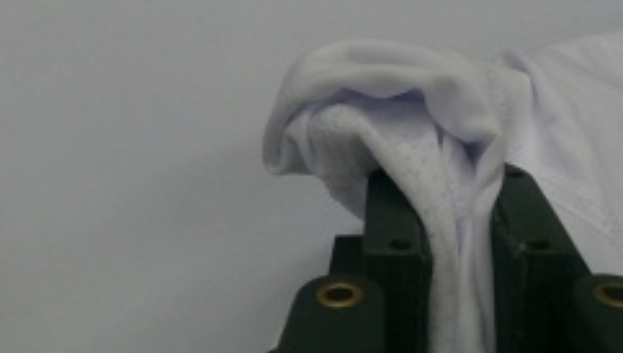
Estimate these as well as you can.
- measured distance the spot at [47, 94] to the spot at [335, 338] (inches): 6.6
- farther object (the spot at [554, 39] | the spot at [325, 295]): spot at [554, 39]
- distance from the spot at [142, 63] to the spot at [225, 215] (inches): 2.9
